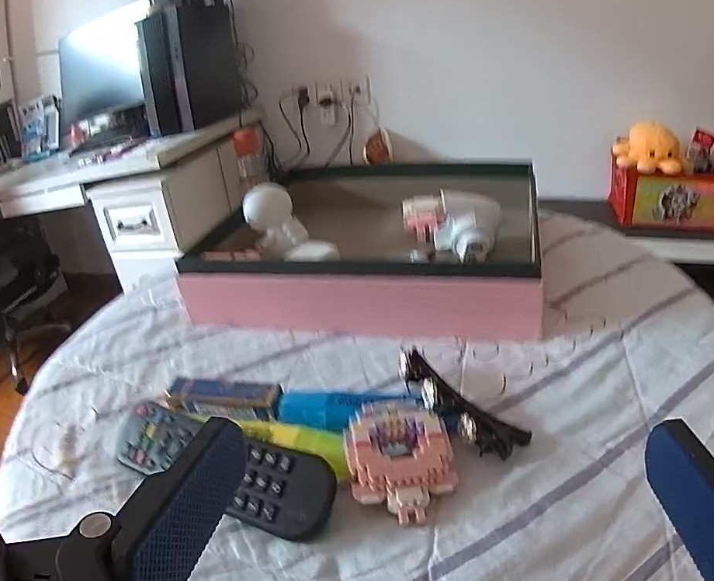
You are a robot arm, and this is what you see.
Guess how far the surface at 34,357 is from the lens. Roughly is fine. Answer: 68 inches.
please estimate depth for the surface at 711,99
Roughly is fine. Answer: 41 inches.
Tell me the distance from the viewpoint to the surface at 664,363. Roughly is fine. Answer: 10 inches.
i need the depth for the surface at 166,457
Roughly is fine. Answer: 10 inches.
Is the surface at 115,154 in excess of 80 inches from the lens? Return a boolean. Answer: False
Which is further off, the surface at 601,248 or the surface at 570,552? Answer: The surface at 601,248.
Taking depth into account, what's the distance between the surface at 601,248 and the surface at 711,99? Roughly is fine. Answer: 46 inches.
